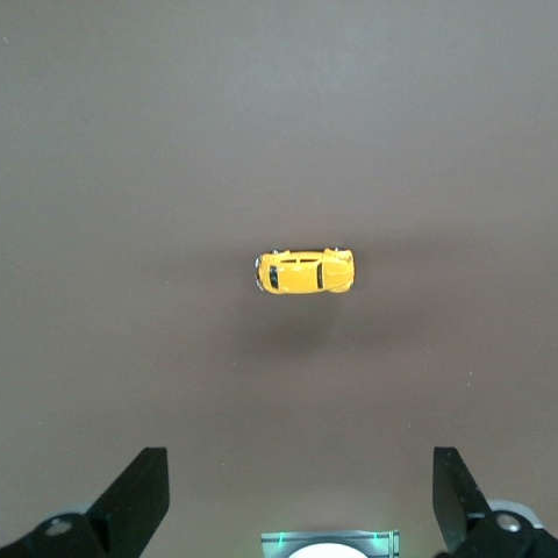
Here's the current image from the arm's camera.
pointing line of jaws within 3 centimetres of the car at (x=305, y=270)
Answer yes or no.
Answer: No
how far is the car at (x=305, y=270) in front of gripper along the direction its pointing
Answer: Roughly 32.4 centimetres ahead of the tips.
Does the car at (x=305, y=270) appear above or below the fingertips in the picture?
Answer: In the picture, the car at (x=305, y=270) is above the fingertips.
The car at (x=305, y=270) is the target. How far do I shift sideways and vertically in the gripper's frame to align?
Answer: Move 1.7 centimetres left and 4.9 centimetres up.
